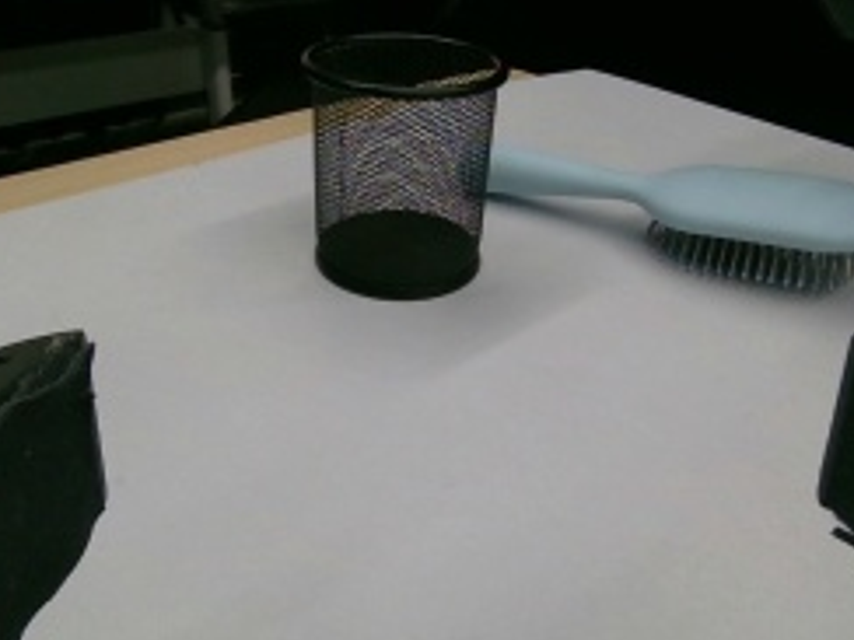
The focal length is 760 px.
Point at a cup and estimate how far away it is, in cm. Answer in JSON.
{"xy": [383, 222], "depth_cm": 33.5}
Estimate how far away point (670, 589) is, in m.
0.231
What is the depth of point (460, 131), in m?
0.318
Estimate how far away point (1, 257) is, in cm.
37.4
